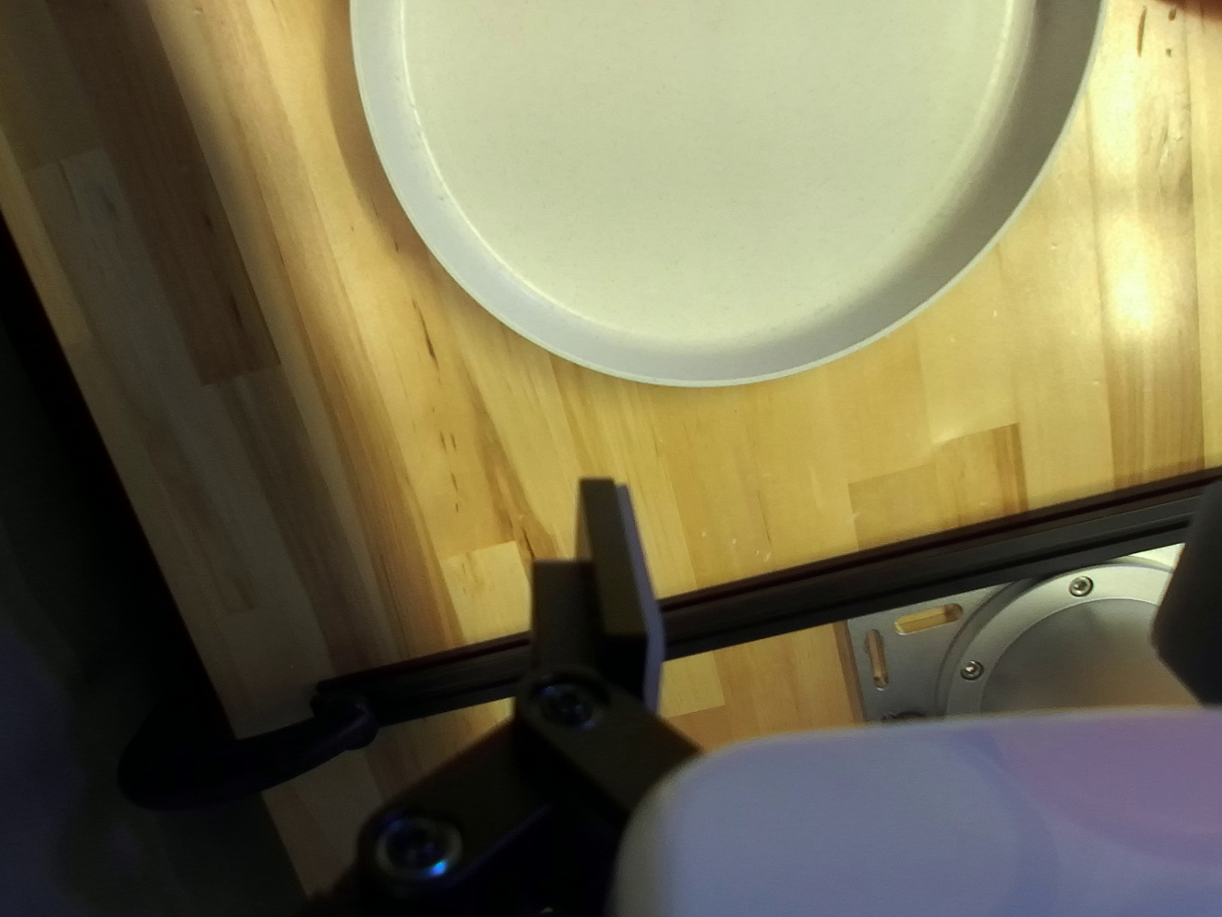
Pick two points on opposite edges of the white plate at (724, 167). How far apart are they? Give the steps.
Real span ≈ 22.2 cm
Opposite edges: (395, 193), (1029, 193)
Span in the image = 1029 − 395 = 634 px
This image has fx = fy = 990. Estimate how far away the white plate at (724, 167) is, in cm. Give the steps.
Depth = focal length × real span / span in the image = 990 × 22.2 / 634 = 34.7 cm
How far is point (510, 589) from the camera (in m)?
0.431
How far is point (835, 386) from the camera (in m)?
0.394
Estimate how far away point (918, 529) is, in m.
0.415
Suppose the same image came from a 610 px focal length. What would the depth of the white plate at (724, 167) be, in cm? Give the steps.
Depth = focal length × real span / span in the image = 610 × 22.2 / 634 = 21.4 cm
